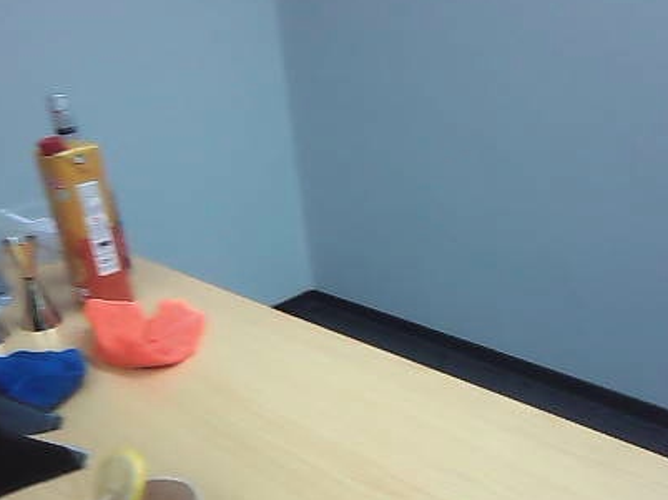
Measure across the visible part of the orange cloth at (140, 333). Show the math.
Real size ≈ 13.1 cm
Edge pixels: (95, 333), (201, 333)
Size in pixels = 201 − 95 = 106 px
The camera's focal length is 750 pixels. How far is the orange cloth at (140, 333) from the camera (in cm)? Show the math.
Distance = focal length × real size / size in pixels = 750 × 13.1 / 106 = 92.7 cm
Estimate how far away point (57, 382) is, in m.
0.850
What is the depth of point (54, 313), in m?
1.079
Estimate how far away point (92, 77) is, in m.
2.122
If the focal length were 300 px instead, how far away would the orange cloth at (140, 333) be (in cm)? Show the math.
Distance = focal length × real size / size in pixels = 300 × 13.1 / 106 = 37.1 cm
